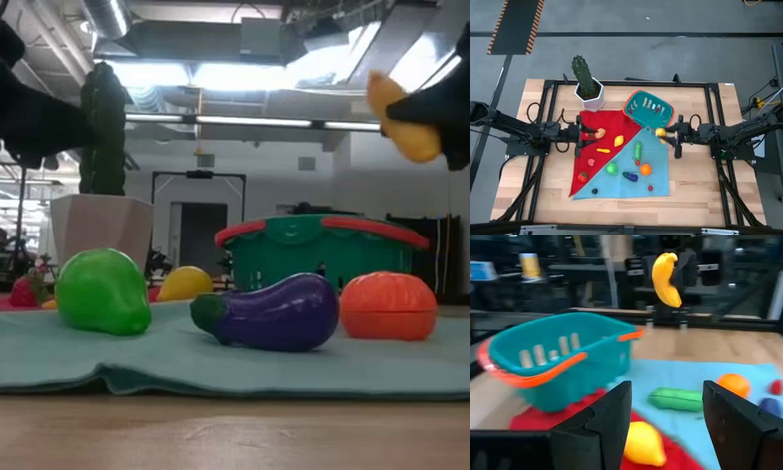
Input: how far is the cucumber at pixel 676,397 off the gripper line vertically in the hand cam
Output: In the wrist camera image, the vertical offset of the cucumber at pixel 676,397 from the gripper's pointing line is 11 cm down.
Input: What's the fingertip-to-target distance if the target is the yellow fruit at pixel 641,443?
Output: From the fingertips, the distance to the yellow fruit at pixel 641,443 comes to 15 cm.
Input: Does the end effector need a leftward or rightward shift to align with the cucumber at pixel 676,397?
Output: To reach the cucumber at pixel 676,397, the hand has to go right.
